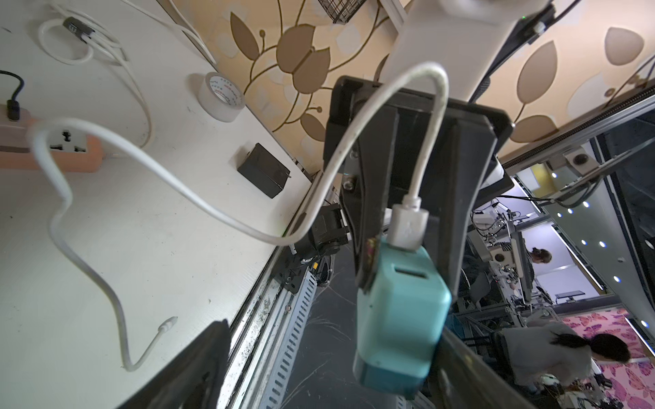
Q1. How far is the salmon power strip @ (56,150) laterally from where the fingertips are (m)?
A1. Left: 0.321 meters

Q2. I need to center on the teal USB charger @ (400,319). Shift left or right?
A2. Right

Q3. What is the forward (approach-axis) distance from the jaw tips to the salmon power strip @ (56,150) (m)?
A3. About 0.207 meters

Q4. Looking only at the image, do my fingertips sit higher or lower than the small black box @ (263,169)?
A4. Lower

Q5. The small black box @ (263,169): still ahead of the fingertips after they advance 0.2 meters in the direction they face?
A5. Yes

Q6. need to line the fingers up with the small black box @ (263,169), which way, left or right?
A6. Left

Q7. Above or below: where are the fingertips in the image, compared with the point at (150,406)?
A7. Above

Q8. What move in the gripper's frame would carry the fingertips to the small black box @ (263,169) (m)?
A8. Left: 0.137 meters, down: 0.077 meters and forward: 0.417 meters

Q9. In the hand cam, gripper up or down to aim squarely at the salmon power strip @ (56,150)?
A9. Up

